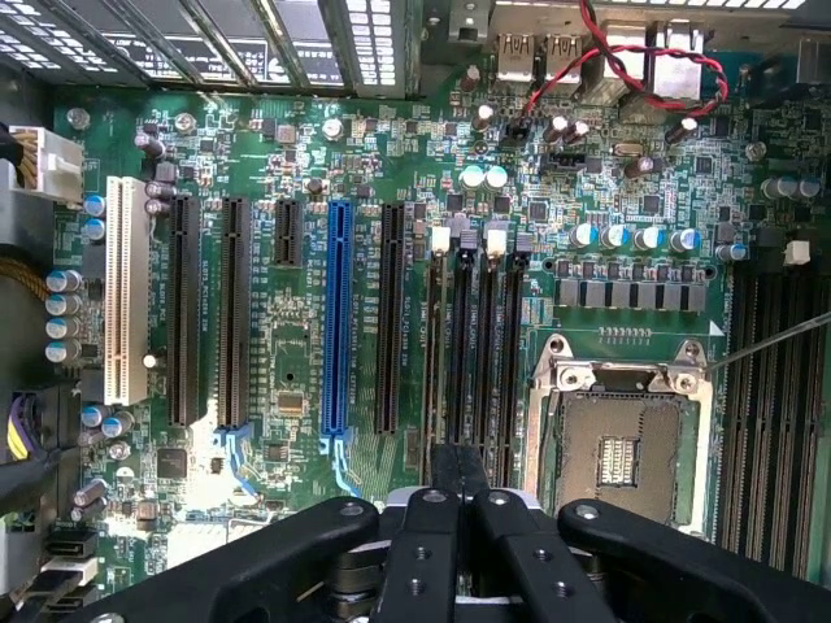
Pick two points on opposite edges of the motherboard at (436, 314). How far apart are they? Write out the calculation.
Physical span ≈ 27.3 cm
Opposite edges: (54, 343), (733, 293)
Span in pixels = √((733 − 54)² + (343 − 293)²) = 681 px
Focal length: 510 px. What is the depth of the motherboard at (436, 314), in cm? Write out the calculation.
Distance = focal length × physical span / span in pixels = 510 × 27.3 / 681 = 20.4 cm
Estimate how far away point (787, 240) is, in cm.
20.6
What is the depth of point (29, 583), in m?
0.203
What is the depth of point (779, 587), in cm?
7.8
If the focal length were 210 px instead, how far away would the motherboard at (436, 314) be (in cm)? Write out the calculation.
Distance = focal length × physical span / span in pixels = 210 × 27.3 / 681 = 8.4 cm
